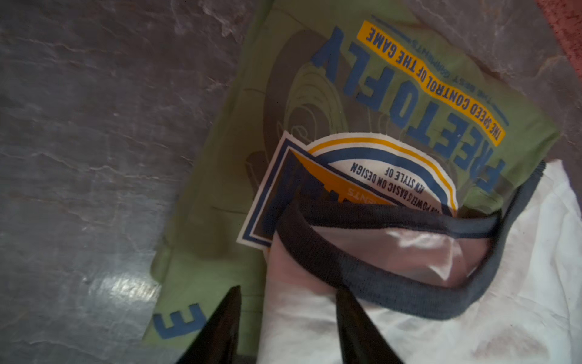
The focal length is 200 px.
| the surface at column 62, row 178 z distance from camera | 11.0 cm |
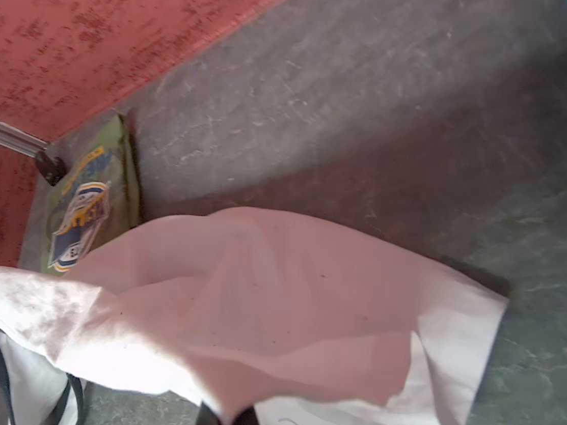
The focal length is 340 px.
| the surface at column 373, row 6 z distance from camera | 35.8 cm |
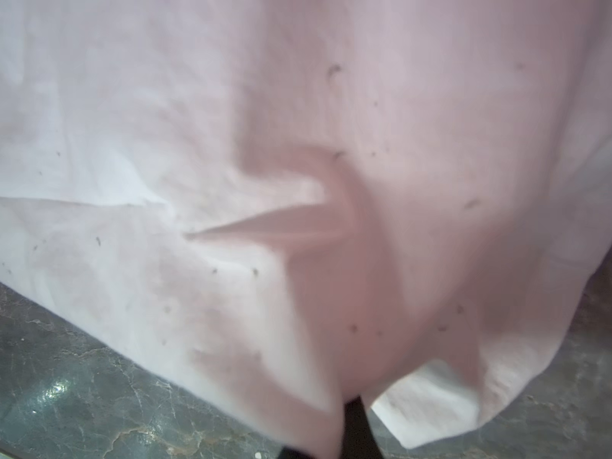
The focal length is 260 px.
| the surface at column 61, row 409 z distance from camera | 21.8 cm |
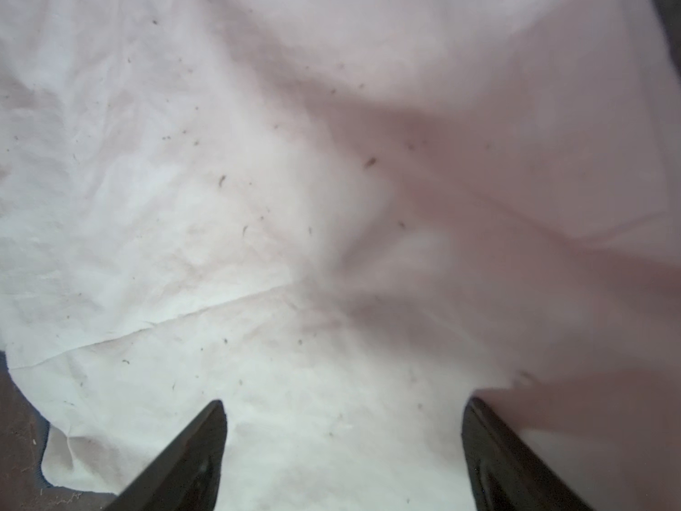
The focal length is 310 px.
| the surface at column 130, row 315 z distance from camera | 18.9 cm |
